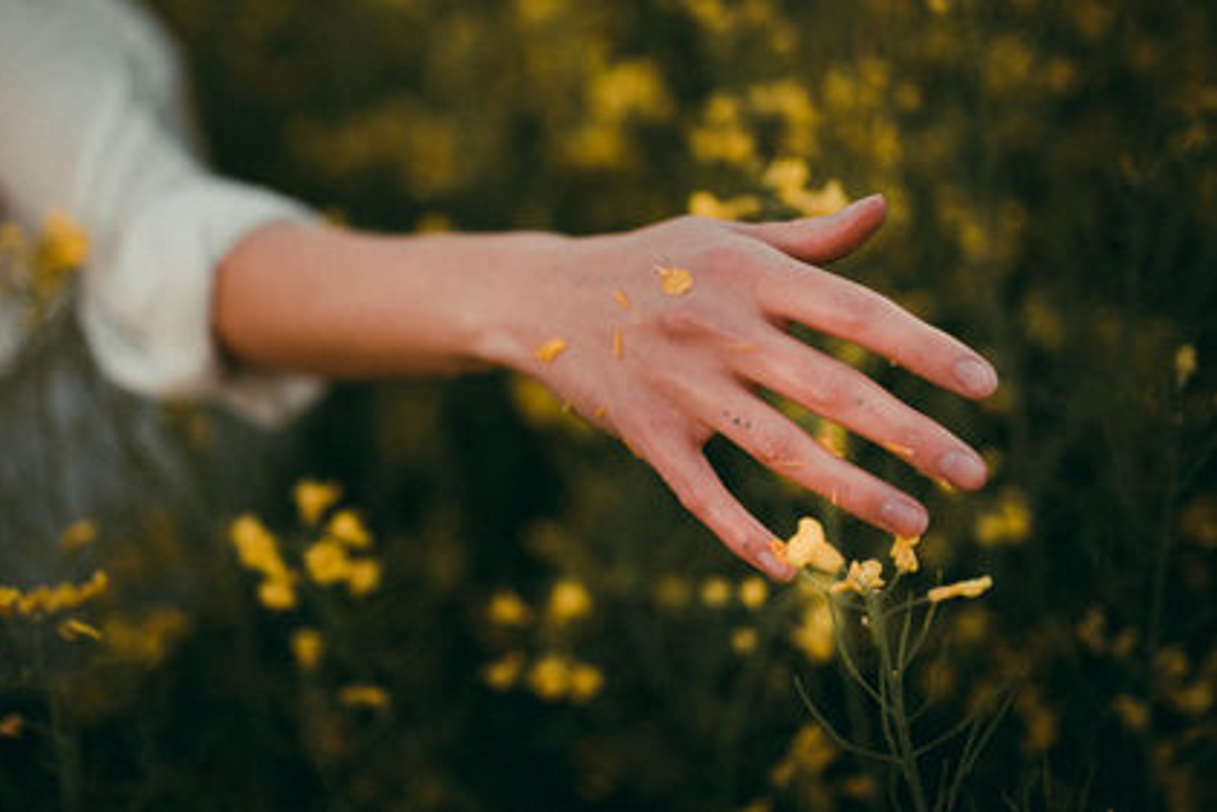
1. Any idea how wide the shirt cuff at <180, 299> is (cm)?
about 11.6 cm
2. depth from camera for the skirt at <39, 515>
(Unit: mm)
about 846 mm
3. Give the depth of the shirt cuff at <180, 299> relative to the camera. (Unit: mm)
about 567 mm
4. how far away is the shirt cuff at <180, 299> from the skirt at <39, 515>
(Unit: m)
about 0.343 m
